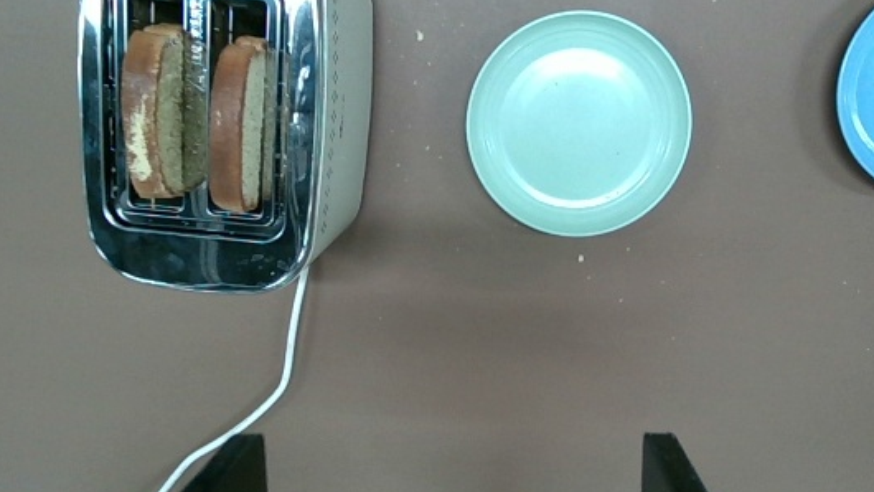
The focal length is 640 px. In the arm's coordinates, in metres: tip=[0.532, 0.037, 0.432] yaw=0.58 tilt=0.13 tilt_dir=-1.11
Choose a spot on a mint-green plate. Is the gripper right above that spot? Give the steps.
Mint-green plate: at (581, 114)
Spot straight below the gripper: (492, 172)
Error right in the image ≈ 0.080 m
Error up in the image ≈ 0.049 m
Image right, in the arm's axes = (cos(yaw), sin(yaw)) = (cos(0.58), sin(0.58)) = (0.836, 0.548)
Image up, in the arm's axes = (-sin(yaw), cos(yaw)) = (-0.548, 0.836)
Move = error right · image right + error up · image up = 0.080 · (0.836, 0.548) + 0.049 · (-0.548, 0.836) = (0.040, 0.085) m
Goal = tip + move = (0.532, 0.037) + (0.040, 0.085) = (0.572, 0.122) m
Distance to move = √(0.040² + 0.085²) = 0.094 m
Lined up (within 0.02 m)? 0.094 ≥ 0.02, so no
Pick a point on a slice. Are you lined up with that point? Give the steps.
Slice: at (236, 99)
Spot straight below the gripper: (492, 172)
Error right in the image ≈ -0.141 m
Error up in the image ≈ 0.078 m
Image right, in the arm's axes = (cos(yaw), sin(yaw)) = (cos(0.58), sin(0.58)) = (0.836, 0.548)
Image up, in the arm's axes = (-sin(yaw), cos(yaw)) = (-0.548, 0.836)
Move = error right · image right + error up · image up = -0.141 · (0.836, 0.548) + 0.078 · (-0.548, 0.836) = (-0.161, -0.012) m
Goal = tip + move = (0.532, 0.037) + (-0.161, -0.012) = (0.371, 0.025) m
Distance to move = √((-0.161)² + (-0.012)²) = 0.161 m
Lined up (within 0.02 m)? 0.161 ≥ 0.02, so no
